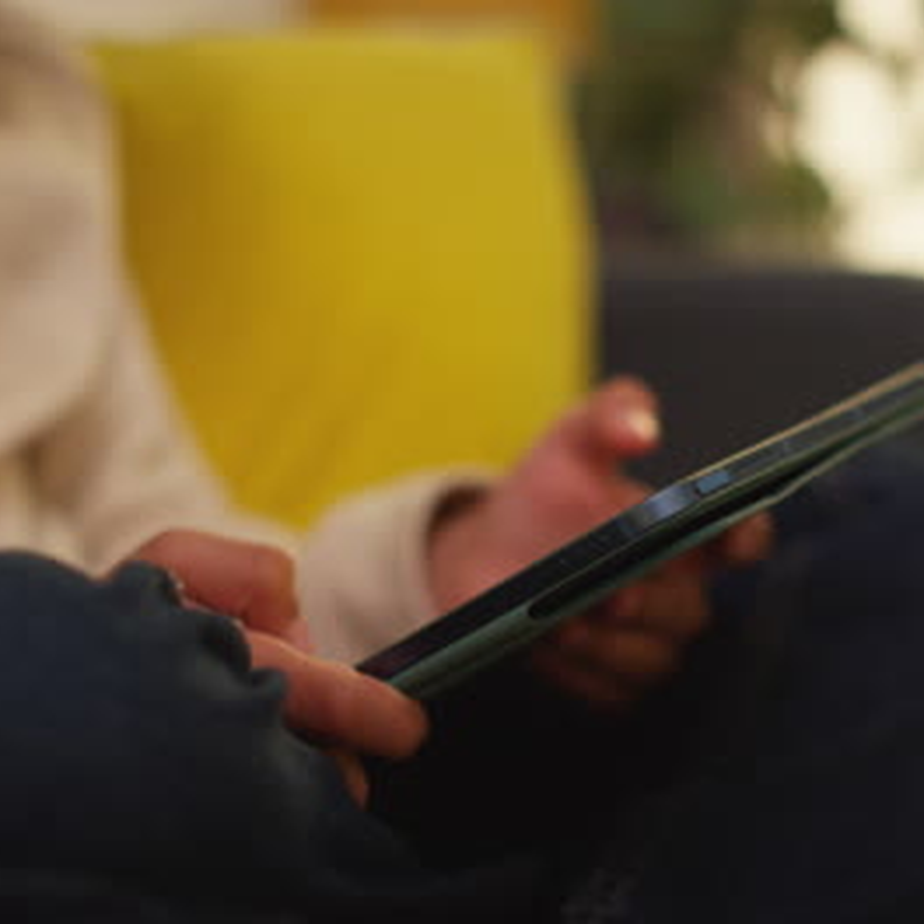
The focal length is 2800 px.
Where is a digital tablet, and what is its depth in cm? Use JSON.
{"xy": [652, 533], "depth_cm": 94.3}
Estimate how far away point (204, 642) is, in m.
0.879
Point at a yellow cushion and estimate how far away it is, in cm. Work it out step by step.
Position in the image: (355, 250)
Edge pixels: (180, 40), (519, 449)
Size in pixels = sqrt((519 - 180)^2 + (449 - 40)^2) = 531 px
Real size: about 31.1 cm
Distance = focal length * real size / size in pixels = 2800 * 31.1 / 531 = 164.0 cm
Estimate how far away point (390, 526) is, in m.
1.271
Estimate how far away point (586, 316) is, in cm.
173.5
